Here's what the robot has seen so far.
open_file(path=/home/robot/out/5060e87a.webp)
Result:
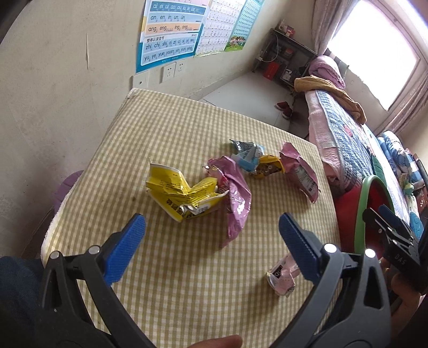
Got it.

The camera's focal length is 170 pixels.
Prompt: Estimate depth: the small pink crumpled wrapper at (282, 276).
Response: 0.187 m

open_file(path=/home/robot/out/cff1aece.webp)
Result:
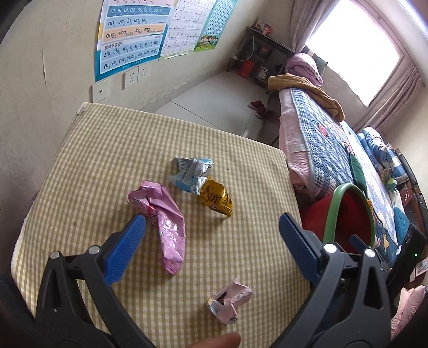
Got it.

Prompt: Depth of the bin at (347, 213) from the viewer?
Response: 0.364 m

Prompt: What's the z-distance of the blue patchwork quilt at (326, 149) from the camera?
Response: 0.535 m

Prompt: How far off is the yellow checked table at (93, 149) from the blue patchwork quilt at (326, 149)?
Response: 0.729 m

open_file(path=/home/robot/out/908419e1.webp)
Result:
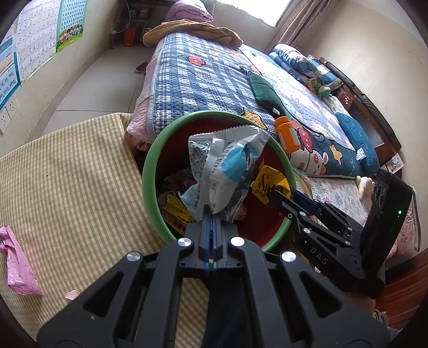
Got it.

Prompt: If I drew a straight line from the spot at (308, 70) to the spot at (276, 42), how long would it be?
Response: 1.186 m

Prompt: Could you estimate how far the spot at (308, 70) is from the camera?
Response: 1.327 m

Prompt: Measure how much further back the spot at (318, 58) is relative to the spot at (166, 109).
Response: 1.545 m

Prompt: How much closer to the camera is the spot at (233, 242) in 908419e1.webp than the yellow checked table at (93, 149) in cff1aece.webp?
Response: 0.169 m

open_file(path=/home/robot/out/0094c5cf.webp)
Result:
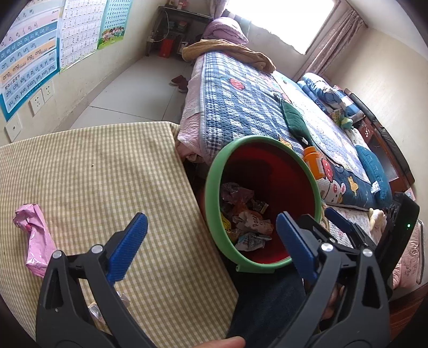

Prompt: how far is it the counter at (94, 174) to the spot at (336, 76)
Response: 3.447 m

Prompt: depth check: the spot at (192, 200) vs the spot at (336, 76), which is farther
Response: the spot at (336, 76)

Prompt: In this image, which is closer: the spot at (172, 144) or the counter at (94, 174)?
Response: the counter at (94, 174)

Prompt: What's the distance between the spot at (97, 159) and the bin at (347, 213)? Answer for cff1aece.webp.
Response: 0.652 m

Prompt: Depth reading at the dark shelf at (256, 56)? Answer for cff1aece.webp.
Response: 1.882 m

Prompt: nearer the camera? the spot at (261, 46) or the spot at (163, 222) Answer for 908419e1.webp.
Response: the spot at (163, 222)

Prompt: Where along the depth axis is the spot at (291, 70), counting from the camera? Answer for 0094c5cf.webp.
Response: 2.214 m

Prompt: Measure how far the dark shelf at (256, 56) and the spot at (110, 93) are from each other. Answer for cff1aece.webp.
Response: 2.125 m

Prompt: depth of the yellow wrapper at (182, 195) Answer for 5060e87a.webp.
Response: 0.196 m

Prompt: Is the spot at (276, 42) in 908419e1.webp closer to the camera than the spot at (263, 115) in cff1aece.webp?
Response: no

